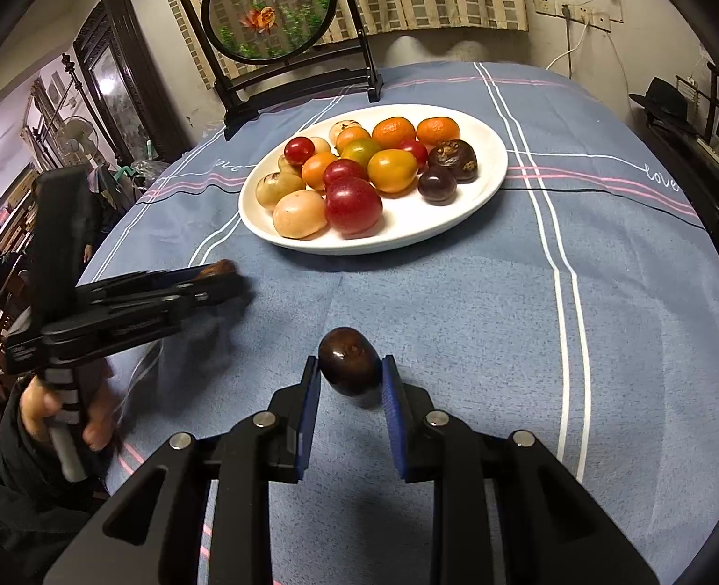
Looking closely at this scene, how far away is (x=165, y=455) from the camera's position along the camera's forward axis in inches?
2.15

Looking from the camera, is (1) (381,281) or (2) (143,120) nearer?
(1) (381,281)

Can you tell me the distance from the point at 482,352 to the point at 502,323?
22 mm

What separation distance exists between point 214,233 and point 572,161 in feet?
1.259

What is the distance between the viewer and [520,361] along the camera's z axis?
0.439ft

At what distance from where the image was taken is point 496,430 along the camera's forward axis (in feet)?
0.388

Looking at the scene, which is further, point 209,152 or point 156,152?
point 156,152

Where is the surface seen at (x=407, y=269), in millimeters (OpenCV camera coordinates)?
(32, -15, 188)

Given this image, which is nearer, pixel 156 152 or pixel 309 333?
pixel 309 333

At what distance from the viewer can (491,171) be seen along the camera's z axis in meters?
0.207

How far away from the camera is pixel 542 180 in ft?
0.673

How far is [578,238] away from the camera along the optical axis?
16.4 centimetres

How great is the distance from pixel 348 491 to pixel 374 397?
0.173 feet

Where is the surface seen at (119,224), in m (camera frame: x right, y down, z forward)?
(-0.485, -0.139, 0.421)

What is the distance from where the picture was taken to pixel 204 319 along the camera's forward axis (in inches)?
8.25

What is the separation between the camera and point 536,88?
326mm

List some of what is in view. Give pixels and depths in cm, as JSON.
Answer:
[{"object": "white oval plate", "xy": [417, 230], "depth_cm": 16.7}, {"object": "small dark oval fruit", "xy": [350, 368], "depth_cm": 10.8}]

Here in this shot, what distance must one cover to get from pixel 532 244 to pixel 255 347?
8.05 inches
